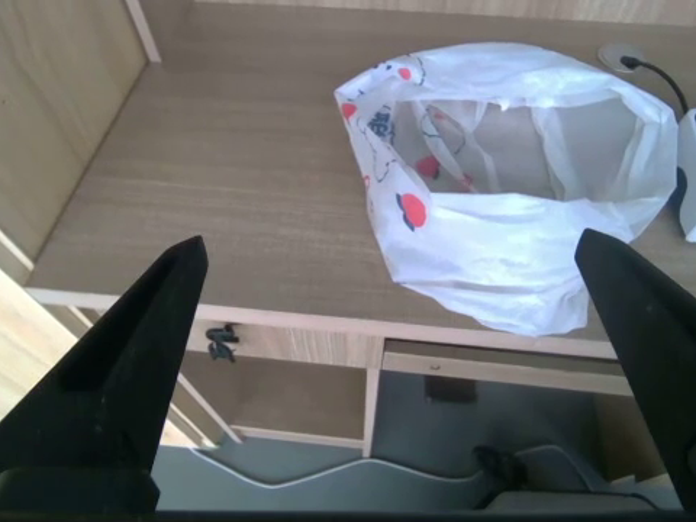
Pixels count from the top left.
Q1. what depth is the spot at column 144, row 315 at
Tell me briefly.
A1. The z-distance from the camera to the spot at column 144, row 315 is 9.5cm.

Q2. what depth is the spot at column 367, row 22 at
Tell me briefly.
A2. The z-distance from the camera to the spot at column 367, row 22 is 62.9cm.

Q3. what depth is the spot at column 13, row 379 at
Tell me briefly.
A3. The z-distance from the camera to the spot at column 13, row 379 is 65.4cm.

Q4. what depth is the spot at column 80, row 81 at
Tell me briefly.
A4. The z-distance from the camera to the spot at column 80, row 81 is 46.0cm.

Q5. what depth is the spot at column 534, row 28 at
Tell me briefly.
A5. The z-distance from the camera to the spot at column 534, row 28 is 62.2cm.

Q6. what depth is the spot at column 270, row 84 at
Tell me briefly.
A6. The z-distance from the camera to the spot at column 270, row 84 is 55.5cm.

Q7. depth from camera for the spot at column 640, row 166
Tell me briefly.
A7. Measured from the camera, the spot at column 640, row 166 is 43.3cm away.

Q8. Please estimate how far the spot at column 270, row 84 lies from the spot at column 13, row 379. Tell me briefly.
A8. Straight-line distance, the spot at column 270, row 84 to the spot at column 13, row 379: 52.7cm.

